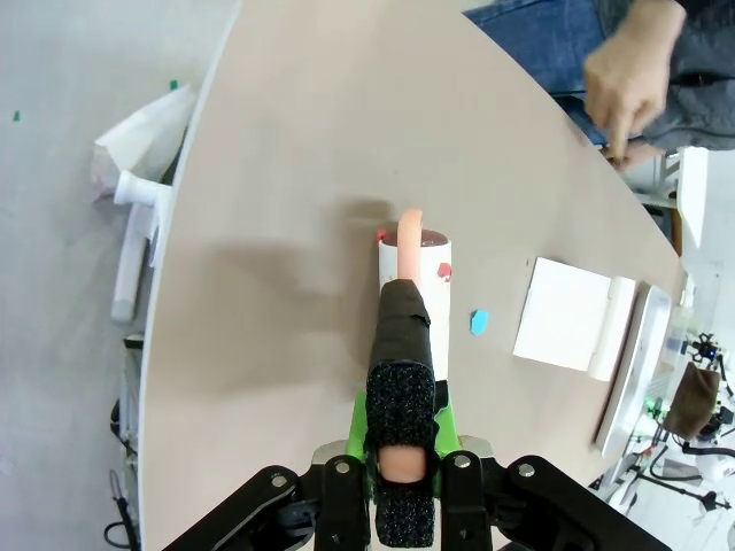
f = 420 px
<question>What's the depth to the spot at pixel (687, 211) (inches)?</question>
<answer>Looks like 37.5 in.</answer>
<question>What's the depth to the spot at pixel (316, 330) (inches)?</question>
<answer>Looks like 9.9 in.</answer>
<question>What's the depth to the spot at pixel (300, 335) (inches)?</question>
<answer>Looks like 9.7 in.</answer>
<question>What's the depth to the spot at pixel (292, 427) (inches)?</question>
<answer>Looks like 10.0 in.</answer>
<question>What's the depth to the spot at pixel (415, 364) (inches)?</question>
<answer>Looks like 4.6 in.</answer>
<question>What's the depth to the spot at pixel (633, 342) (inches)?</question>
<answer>Looks like 25.8 in.</answer>
